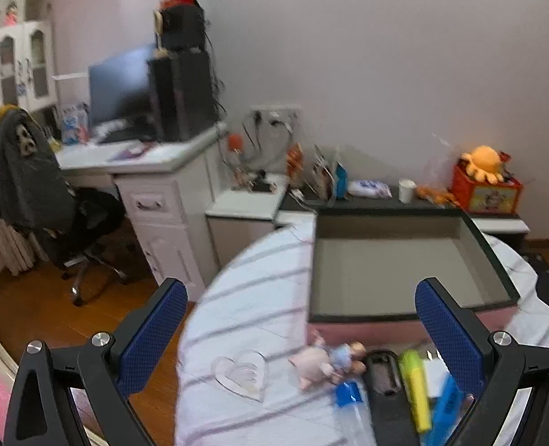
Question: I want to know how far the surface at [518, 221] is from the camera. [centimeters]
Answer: 91.0 centimeters

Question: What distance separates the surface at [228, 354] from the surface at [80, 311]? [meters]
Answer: 1.423 meters

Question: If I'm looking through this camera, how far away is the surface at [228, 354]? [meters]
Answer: 0.307 meters

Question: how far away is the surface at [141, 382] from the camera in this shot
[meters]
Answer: 0.072 meters

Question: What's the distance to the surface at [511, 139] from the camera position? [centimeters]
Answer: 97.0 centimeters

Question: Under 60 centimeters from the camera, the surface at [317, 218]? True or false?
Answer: True

